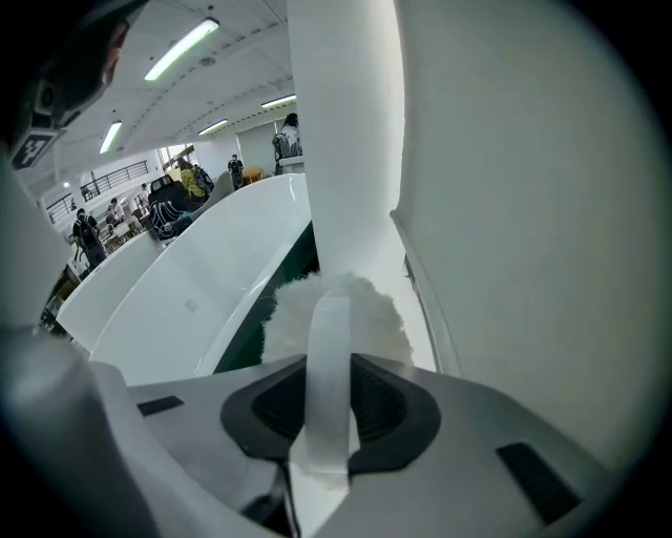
**Question:** What's the z-distance of the surface at x=221, y=150 from the camera?
**Answer:** Somewhere near 446.9 cm.

**Question:** Find any bathtub and give the pixel. It may not be in the frame, in which case answer "n/a".
**Answer:** x=200, y=294

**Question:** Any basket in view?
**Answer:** no

